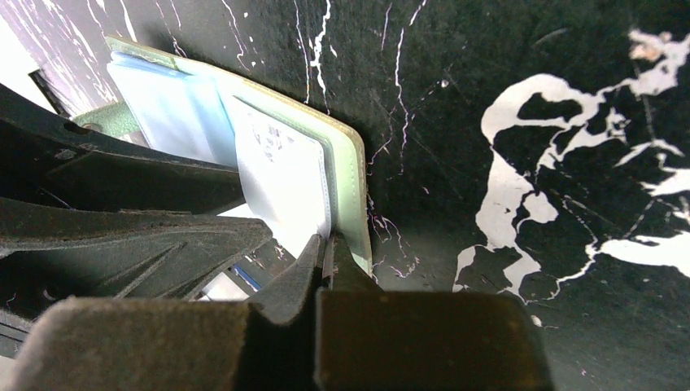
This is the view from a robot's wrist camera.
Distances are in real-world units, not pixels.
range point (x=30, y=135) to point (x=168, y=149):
0.058 m
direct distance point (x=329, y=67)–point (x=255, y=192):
0.084 m
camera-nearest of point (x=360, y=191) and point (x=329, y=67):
point (x=329, y=67)
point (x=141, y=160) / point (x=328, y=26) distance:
0.108 m
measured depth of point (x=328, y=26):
0.091 m
